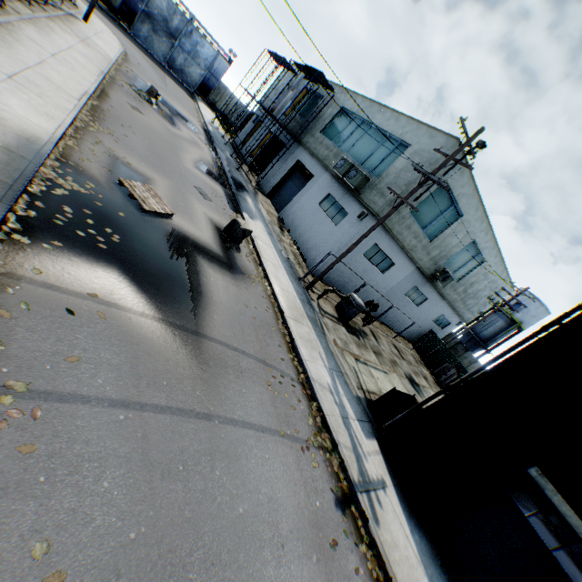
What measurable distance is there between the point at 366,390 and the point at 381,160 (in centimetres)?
1313

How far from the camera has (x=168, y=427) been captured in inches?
184

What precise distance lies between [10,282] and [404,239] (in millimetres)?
17504

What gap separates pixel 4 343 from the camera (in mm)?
3797

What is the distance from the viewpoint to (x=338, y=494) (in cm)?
655

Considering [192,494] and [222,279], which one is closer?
[192,494]

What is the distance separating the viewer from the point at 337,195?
18.5 m

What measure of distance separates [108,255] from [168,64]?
1610 inches

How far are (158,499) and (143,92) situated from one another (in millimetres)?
22750

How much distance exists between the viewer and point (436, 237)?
18438mm

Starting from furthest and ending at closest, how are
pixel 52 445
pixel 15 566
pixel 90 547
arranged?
pixel 52 445
pixel 90 547
pixel 15 566

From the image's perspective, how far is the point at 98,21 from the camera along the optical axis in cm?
2280

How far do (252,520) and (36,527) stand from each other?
114 inches

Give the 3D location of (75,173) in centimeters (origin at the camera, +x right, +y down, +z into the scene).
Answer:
(-554, -303, 749)

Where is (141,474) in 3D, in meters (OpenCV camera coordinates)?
(-2.03, 2.49, 3.95)

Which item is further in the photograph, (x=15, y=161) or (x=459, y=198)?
(x=459, y=198)

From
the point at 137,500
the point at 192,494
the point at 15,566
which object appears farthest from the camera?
the point at 192,494

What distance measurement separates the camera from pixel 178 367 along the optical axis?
18.5 ft

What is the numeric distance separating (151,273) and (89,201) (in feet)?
7.78

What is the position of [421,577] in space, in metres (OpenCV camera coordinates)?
(2.86, 6.28, 6.37)

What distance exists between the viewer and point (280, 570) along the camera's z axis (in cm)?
444

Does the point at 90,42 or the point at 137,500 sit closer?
the point at 137,500

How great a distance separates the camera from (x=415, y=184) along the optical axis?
1504cm
